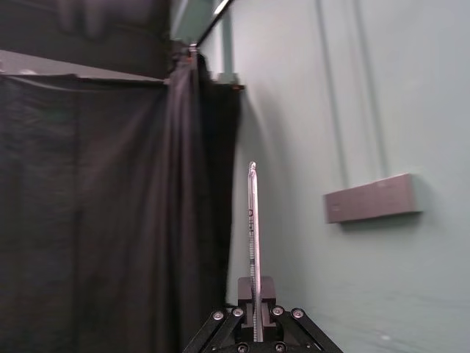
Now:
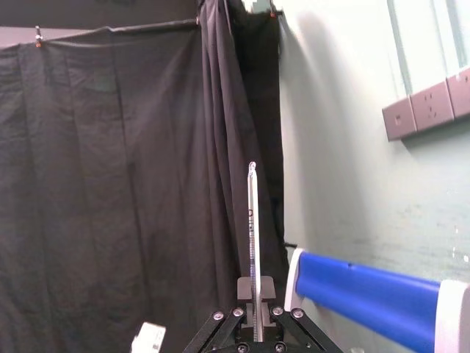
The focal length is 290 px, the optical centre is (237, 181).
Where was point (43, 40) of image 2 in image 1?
[3, 73]
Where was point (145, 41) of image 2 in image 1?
[112, 92]
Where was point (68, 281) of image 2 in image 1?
out of view
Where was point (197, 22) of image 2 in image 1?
[165, 82]
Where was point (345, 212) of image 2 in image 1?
[287, 280]
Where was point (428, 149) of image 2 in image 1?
[359, 236]
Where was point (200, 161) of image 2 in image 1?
[152, 216]
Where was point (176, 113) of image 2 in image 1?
[134, 165]
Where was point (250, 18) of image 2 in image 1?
[215, 87]
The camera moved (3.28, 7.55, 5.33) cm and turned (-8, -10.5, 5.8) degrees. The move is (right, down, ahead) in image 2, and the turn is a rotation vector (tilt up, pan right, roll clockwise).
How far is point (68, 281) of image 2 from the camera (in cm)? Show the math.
Same point in image 1: out of view, so can't triangulate
Estimated depth ~ 110.8 cm
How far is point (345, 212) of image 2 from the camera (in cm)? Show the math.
Same point in image 1: (287, 280)
Lens distortion: small
Corrected for the turn = (287, 280) rotated by (8, 10.5, -5.8) degrees = (349, 232)
Disparity in y = 232 - 212 = 20 px
Pixels from centre = 232 - 181 = 51 px
Depth = (focal length * move down - pixels from centre * move ahead) / disparity = (290 * 7.55 - 51 * 5.33) / 20 = (2189.5 - 271.83) / 20 = 1917.67 / 20 = 95.9 cm
